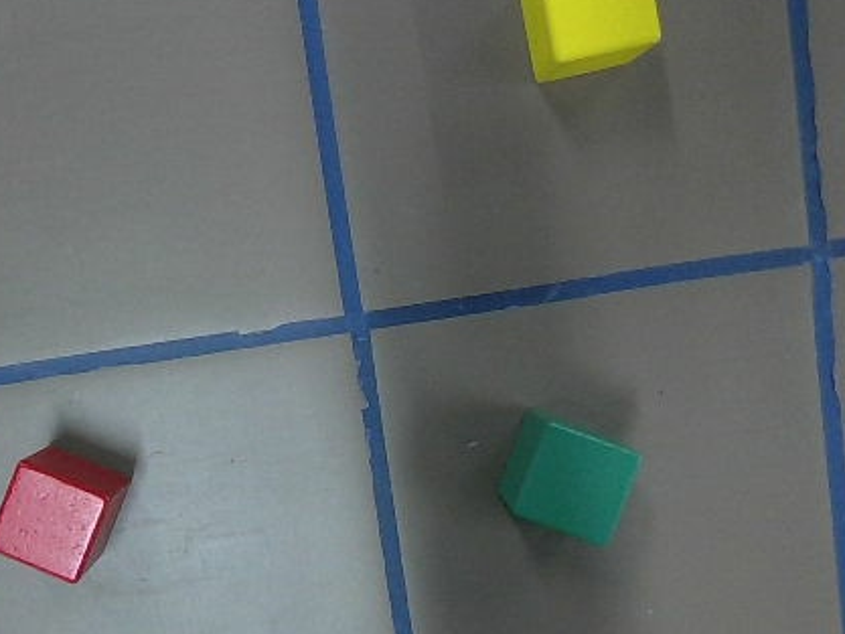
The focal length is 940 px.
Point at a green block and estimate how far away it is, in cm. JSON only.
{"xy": [568, 477], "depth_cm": 45.4}
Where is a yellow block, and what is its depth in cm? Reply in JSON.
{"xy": [590, 15], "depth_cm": 43.2}
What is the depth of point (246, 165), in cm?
49.4
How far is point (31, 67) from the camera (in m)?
0.492
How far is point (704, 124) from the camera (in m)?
0.483
